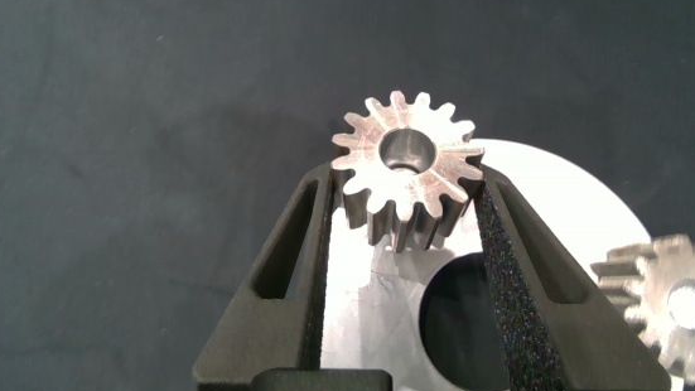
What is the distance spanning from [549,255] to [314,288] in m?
0.052

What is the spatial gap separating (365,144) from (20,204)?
6.06 inches

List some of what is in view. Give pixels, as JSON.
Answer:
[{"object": "small silver planetary gear", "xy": [406, 172]}, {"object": "disc", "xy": [561, 233]}]

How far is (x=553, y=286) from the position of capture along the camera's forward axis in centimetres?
8.5

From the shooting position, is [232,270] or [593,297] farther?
[232,270]

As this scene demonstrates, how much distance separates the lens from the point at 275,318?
2.87 inches

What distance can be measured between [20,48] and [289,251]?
183 millimetres

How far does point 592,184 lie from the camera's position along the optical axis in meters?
0.155

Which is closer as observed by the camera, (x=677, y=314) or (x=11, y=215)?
(x=677, y=314)

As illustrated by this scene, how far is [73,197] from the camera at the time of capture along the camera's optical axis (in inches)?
6.84

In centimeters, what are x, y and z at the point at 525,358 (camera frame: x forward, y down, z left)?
(8.1, 3.3, -3.6)

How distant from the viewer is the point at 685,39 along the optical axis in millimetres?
174

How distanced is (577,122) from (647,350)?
0.126m

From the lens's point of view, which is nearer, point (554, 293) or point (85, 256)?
point (554, 293)

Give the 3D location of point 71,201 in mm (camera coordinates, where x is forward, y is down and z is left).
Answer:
(173, 2, 114)

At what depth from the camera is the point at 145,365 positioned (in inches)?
6.21

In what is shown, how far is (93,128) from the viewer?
0.590 ft

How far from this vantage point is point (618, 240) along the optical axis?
0.150m
